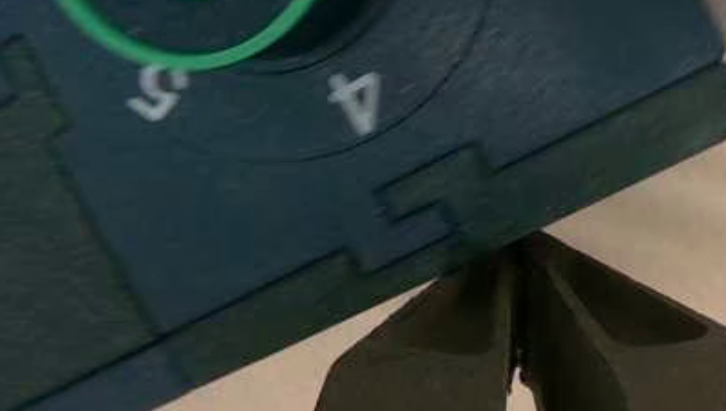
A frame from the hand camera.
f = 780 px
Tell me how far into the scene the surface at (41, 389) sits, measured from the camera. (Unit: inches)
About 6.0 in.
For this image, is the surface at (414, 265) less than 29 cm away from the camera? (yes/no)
Yes.
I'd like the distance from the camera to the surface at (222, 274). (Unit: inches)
About 5.3 in.
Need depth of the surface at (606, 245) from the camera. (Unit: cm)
About 19.9 cm.
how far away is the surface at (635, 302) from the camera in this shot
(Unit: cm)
About 9.9 cm.
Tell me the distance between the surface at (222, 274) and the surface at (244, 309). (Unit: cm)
About 0.7 cm.
